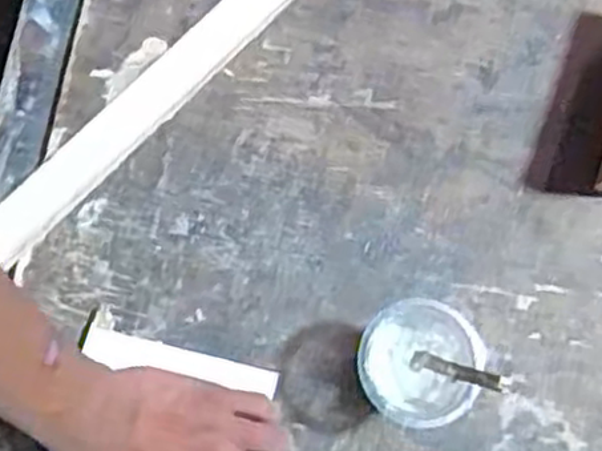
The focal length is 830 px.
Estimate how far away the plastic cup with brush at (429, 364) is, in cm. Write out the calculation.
Edge pixels: (385, 307), (459, 419)
Physical span across the line of sight ≈ 8.5 cm
Span in the image = √((459 − 385)² + (419 − 307)²) = 134 px
Distance from the camera = focal length × physical span ÷ span in the image = 830 × 8.5 ÷ 134 = 52.6 cm
